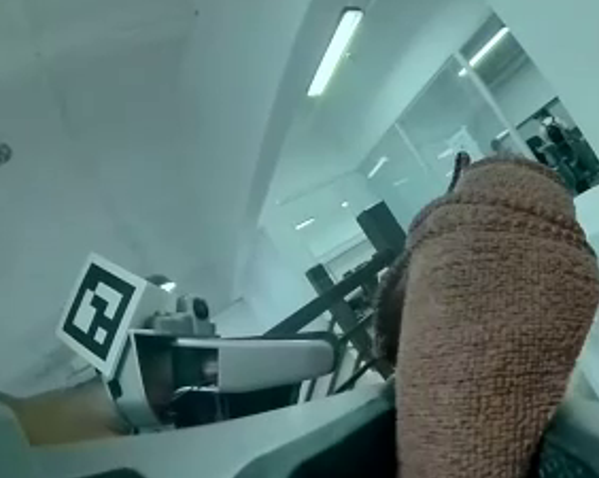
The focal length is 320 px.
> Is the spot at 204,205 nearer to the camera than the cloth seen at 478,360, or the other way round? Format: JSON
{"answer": "cloth seen at 478,360"}
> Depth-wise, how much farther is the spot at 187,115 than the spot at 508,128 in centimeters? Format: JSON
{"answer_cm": 89}
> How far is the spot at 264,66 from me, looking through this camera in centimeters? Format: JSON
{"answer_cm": 188}
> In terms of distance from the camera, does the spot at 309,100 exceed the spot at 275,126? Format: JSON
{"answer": true}
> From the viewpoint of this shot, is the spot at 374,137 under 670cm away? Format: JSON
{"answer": true}
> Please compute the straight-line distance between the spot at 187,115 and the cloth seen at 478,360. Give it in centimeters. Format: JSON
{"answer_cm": 375}
